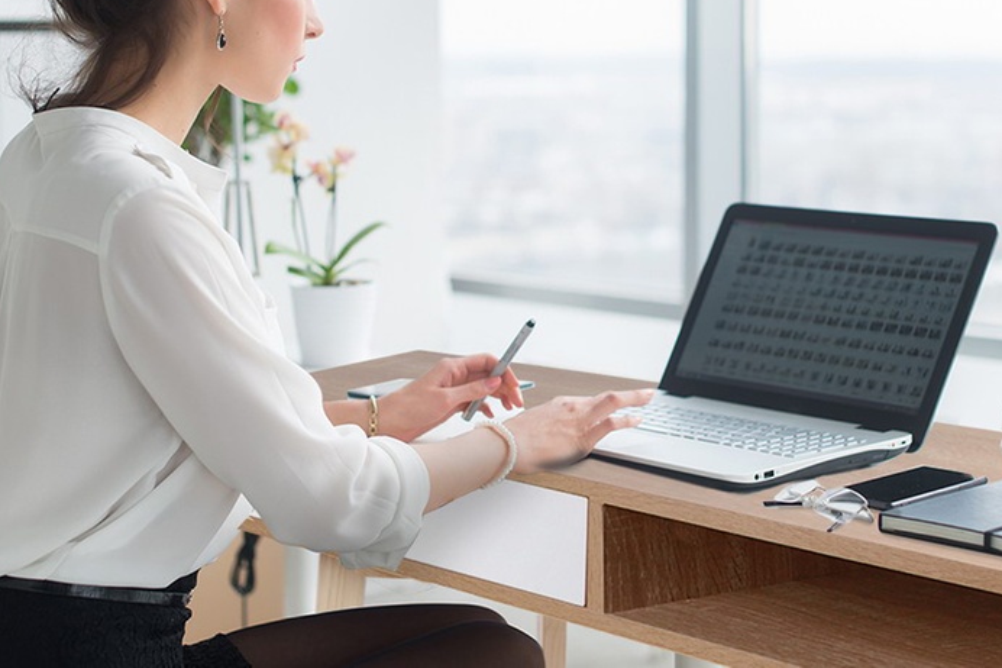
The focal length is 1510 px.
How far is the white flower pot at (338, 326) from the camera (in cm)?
306.4
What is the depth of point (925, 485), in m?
1.382
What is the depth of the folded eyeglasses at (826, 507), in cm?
133.8
